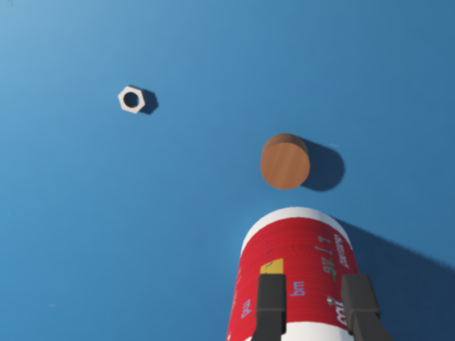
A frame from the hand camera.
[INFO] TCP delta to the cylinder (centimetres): 1 to the left; 0 up; 12 forward
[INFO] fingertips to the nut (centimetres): 10 to the left; 3 up; 14 forward
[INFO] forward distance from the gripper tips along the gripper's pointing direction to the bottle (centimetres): 3
